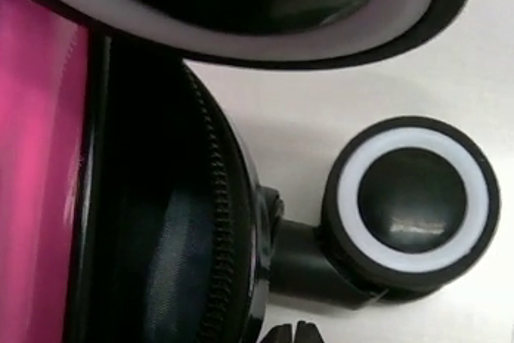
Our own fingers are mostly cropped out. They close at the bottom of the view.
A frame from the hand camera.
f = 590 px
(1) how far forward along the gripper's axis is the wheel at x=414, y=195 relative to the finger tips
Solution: 40 mm.
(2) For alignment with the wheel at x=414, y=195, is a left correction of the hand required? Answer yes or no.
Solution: No.
